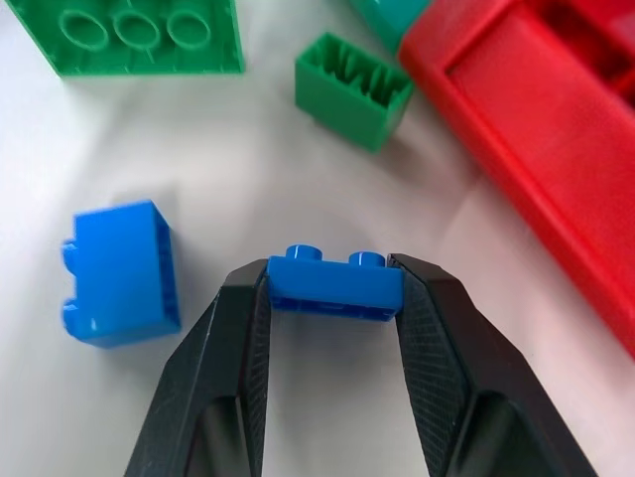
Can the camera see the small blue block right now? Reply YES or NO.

YES

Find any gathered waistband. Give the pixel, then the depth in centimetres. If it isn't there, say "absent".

absent

